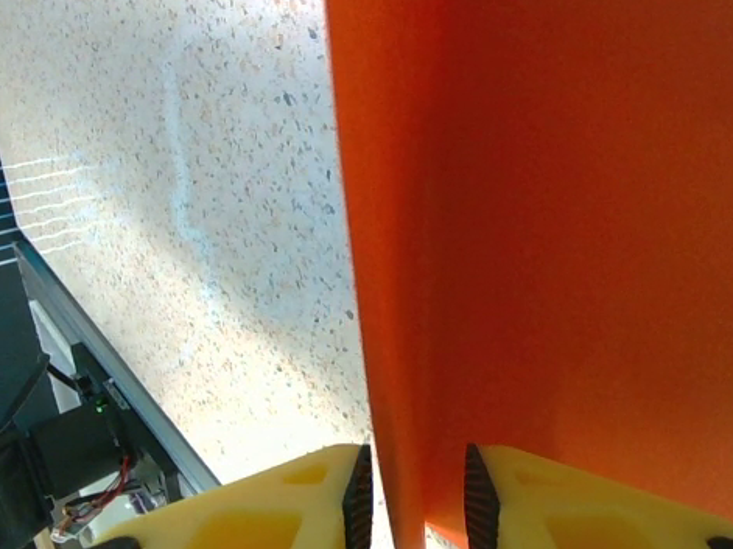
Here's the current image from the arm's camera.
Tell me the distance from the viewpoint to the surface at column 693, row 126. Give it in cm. 10.2 centimeters
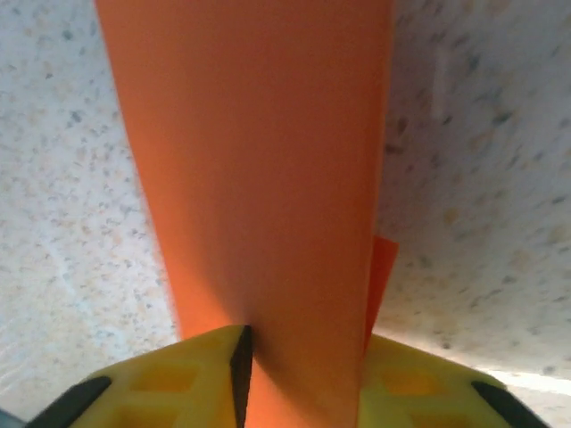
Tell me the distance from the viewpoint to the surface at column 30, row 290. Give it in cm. 21.2 centimeters
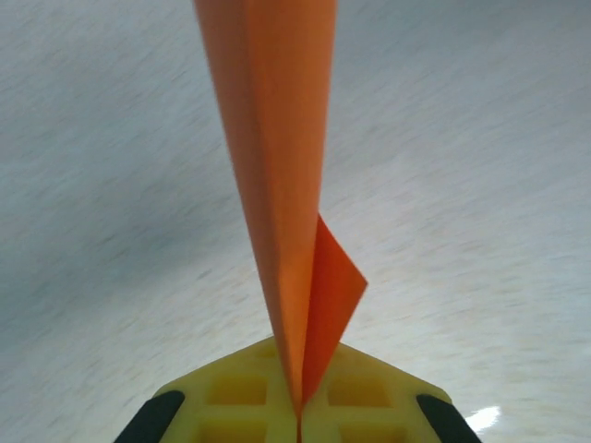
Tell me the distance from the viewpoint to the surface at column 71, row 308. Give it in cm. 29.3 centimeters
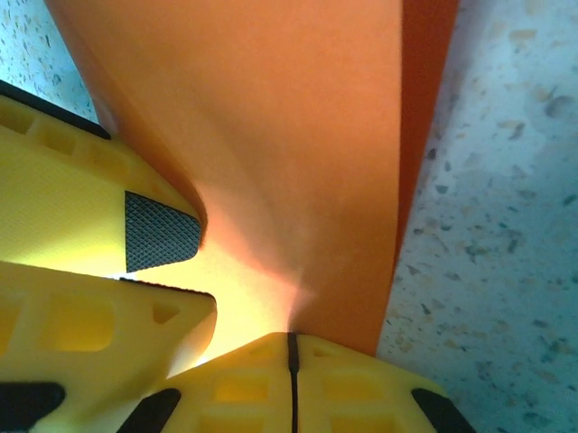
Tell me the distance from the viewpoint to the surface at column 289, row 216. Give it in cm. 7.8 centimeters
